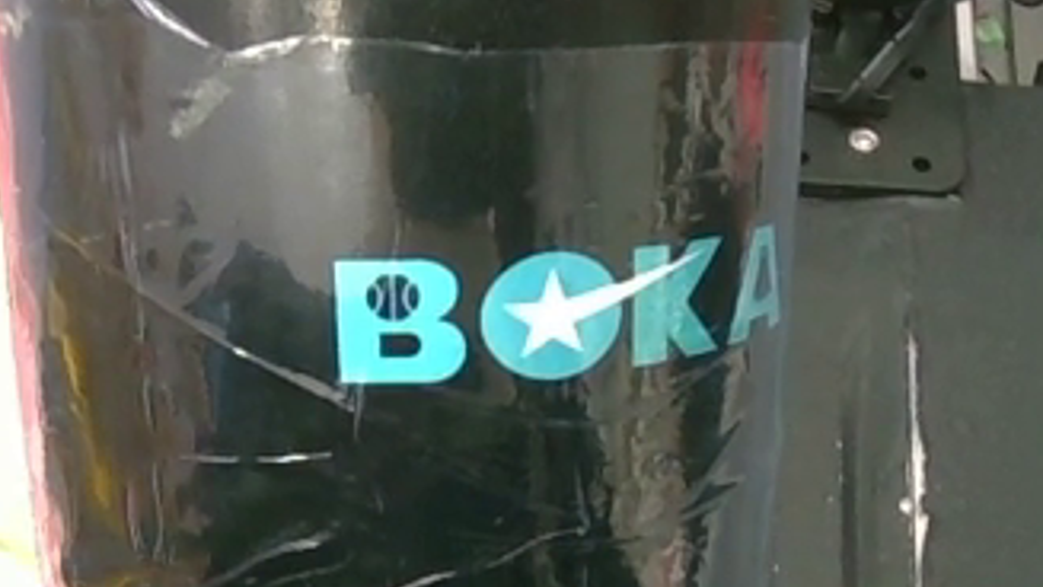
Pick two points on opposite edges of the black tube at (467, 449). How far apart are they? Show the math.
Real span: about 5.5 cm
Endpoints: (36, 449), (776, 449)
Span in pixels = 776 - 36 = 740 px
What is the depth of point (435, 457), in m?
0.079
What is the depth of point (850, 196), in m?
0.418
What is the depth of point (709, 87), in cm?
8.0
